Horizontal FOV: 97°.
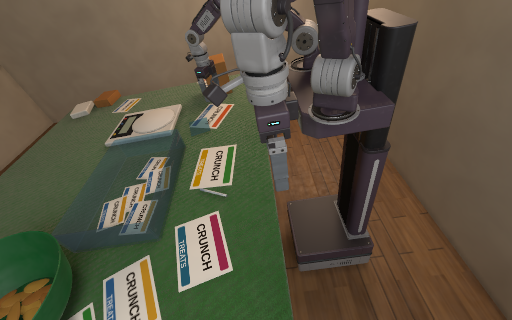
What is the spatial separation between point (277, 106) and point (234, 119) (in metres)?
1.278

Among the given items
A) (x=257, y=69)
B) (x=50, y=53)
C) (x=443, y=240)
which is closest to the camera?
(x=257, y=69)

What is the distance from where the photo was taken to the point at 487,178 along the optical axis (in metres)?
1.112

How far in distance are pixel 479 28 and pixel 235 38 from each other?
1346 millimetres

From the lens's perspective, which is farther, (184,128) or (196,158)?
(184,128)

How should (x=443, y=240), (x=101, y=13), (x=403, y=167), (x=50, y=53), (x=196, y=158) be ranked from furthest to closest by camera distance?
(x=50, y=53) > (x=101, y=13) > (x=403, y=167) > (x=443, y=240) > (x=196, y=158)

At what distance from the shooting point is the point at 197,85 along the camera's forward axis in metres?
2.139

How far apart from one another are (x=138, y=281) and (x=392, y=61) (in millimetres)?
1129

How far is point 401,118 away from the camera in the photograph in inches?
68.32

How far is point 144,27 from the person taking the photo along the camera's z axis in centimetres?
302.5

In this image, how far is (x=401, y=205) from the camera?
5.510 ft

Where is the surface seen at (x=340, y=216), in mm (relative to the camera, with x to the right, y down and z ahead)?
(526, 351, 1423)

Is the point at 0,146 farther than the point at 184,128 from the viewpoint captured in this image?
Yes

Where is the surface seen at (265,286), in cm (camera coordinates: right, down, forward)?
(3.2, 42.2, 76.3)

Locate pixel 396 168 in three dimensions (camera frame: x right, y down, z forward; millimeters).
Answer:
(1182, 72, 1924)

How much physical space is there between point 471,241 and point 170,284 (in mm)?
1571

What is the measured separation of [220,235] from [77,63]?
12.346ft

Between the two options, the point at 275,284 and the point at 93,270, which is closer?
the point at 275,284

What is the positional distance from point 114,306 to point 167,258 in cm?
21.6

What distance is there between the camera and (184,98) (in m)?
1.975

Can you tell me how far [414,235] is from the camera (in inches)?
59.31

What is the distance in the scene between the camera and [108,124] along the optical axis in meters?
1.857

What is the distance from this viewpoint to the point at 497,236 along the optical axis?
111.1cm
